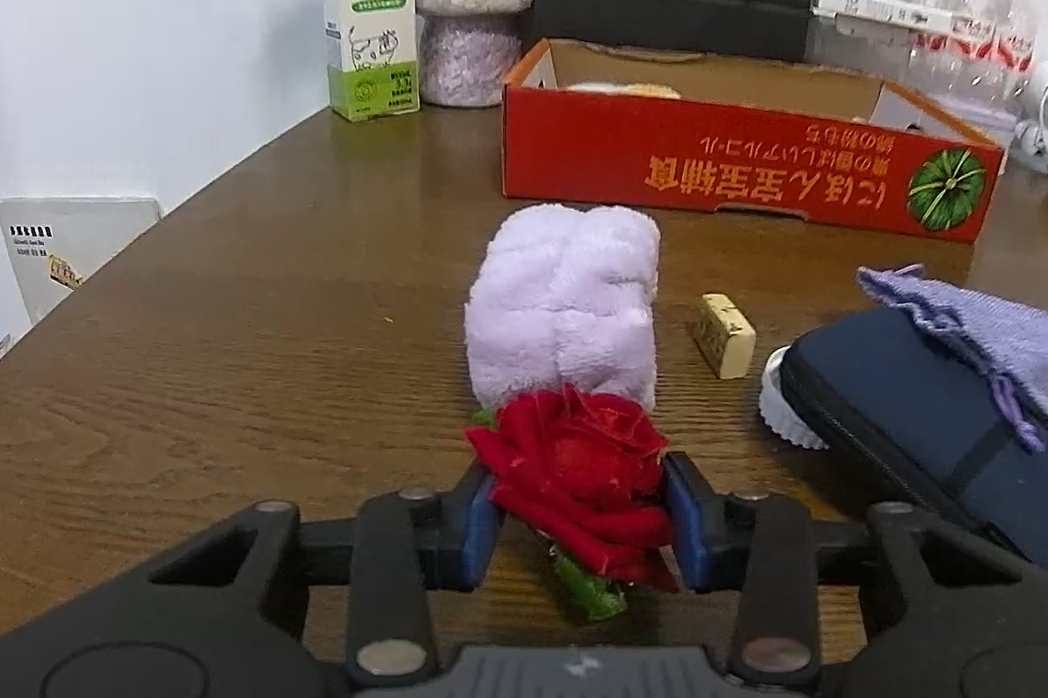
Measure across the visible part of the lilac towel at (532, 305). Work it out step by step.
Actual size ≈ 5.3 cm
Edge pixels: (467, 304), (651, 309)
Size in pixels = √((651 − 467)² + (309 − 304)²) = 184 px
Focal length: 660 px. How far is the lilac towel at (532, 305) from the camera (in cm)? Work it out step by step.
Distance from the camera = focal length × actual size / size in pixels = 660 × 5.3 / 184 = 19.0 cm
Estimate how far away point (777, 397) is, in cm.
21.7
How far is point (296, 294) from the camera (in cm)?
29.1
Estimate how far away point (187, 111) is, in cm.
73.4
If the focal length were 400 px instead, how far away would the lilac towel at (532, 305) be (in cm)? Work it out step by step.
Distance from the camera = focal length × actual size / size in pixels = 400 × 5.3 / 184 = 11.5 cm
